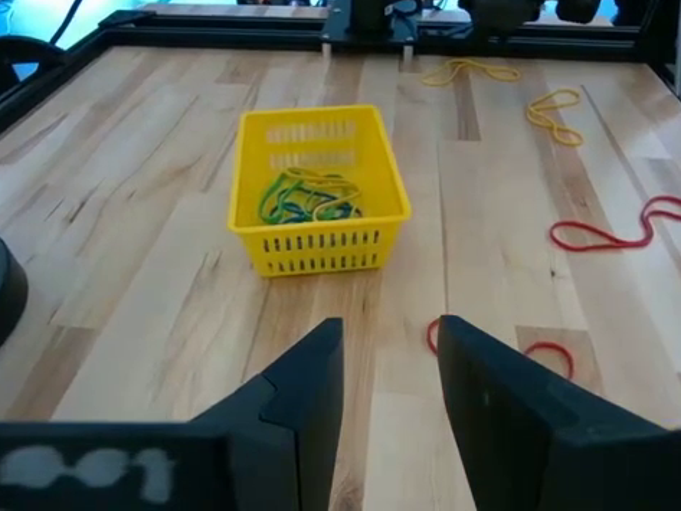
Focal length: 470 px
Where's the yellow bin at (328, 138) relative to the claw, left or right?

left

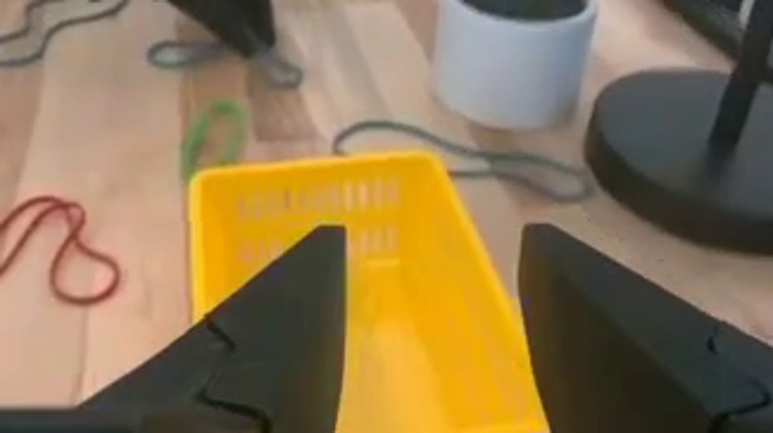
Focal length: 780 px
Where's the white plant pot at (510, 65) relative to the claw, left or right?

right

